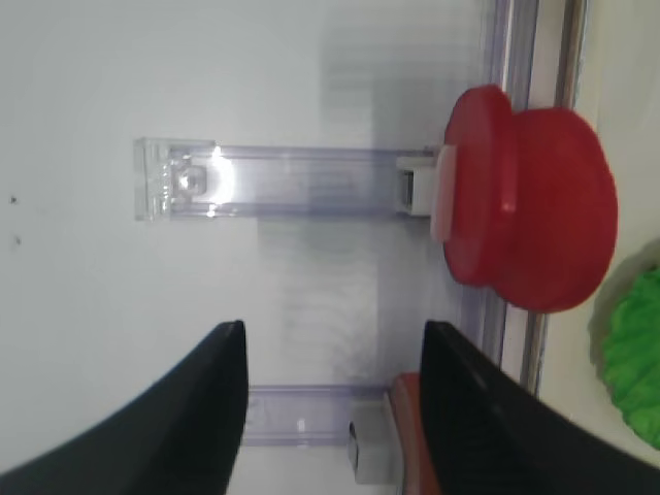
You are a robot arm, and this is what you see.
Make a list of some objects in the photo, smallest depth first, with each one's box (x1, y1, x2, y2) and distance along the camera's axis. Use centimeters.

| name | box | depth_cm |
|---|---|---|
| red plastic knob | [444, 86, 618, 312] | 19.3 |
| green plastic object | [602, 269, 660, 449] | 25.4 |

